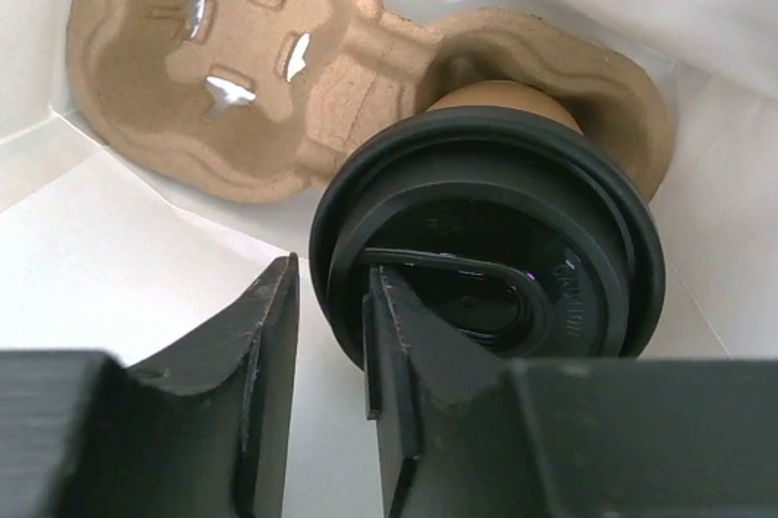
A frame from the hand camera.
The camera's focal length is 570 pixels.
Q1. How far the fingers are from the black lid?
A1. About 4.2 centimetres.

